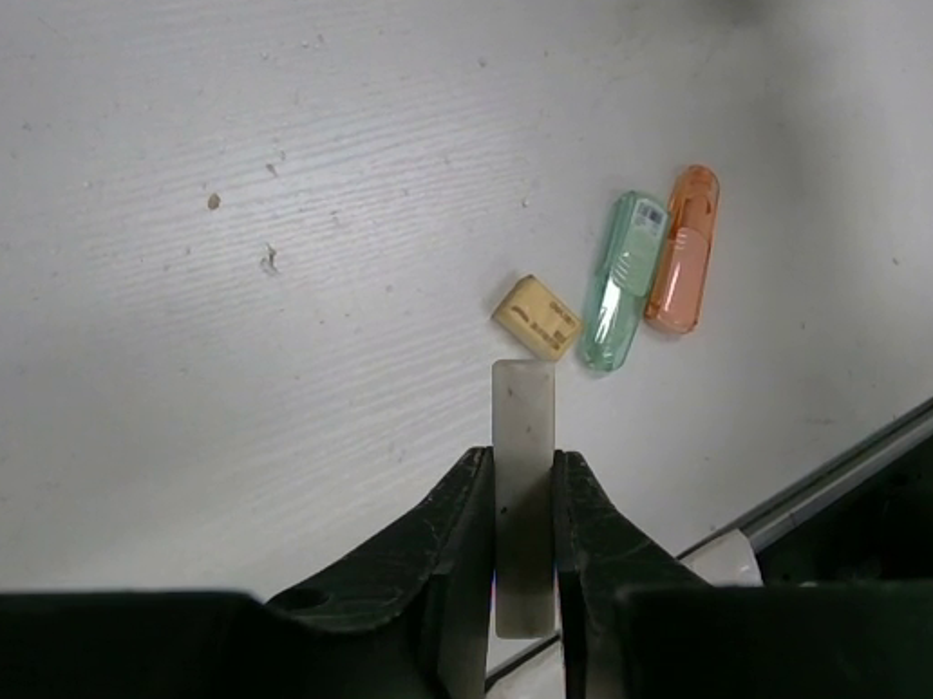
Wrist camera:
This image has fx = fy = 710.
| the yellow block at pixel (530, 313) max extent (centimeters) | 3.5 |
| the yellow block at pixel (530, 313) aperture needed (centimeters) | 2.4 |
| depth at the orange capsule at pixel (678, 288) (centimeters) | 32.9 |
